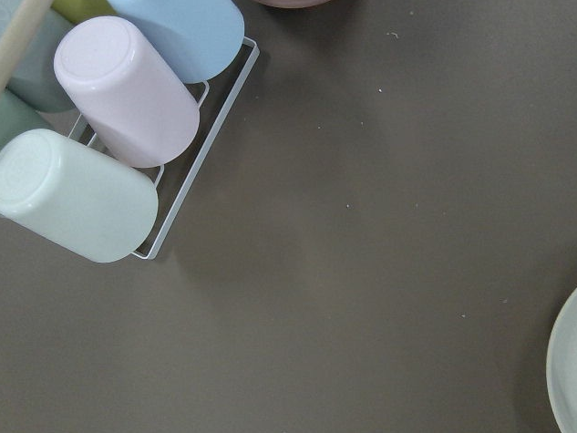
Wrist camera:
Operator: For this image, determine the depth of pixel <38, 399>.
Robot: 0.398 m.
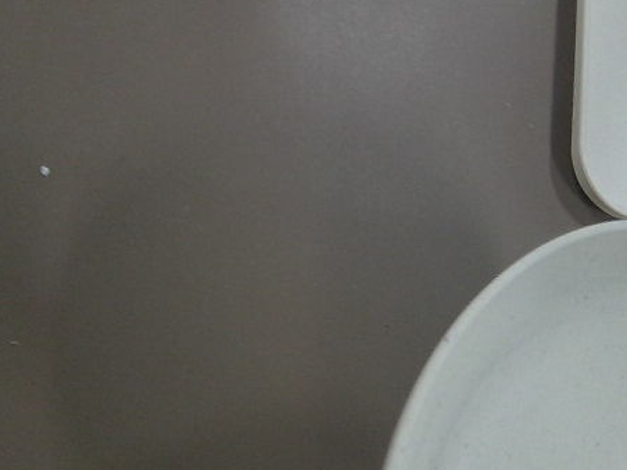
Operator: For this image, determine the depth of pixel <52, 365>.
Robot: 0.237 m.
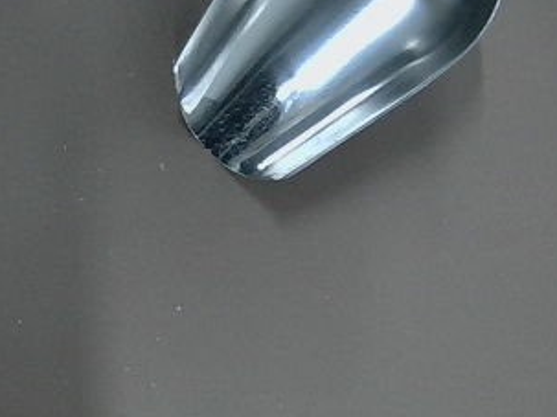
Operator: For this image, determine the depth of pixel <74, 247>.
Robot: 0.370 m.
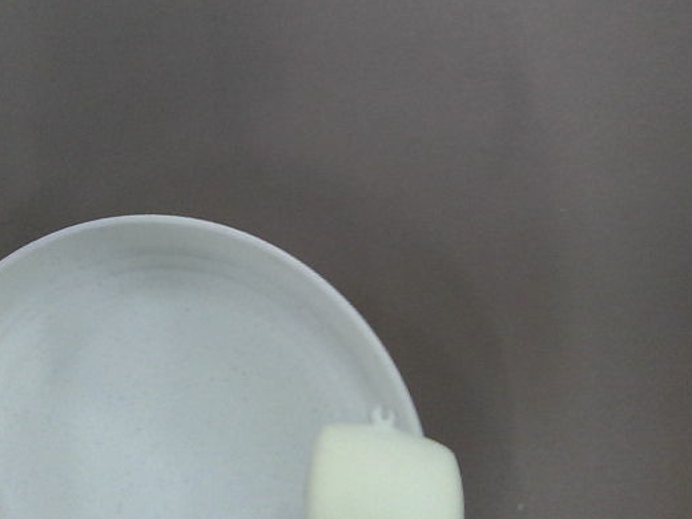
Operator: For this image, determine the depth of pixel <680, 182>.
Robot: 0.230 m.
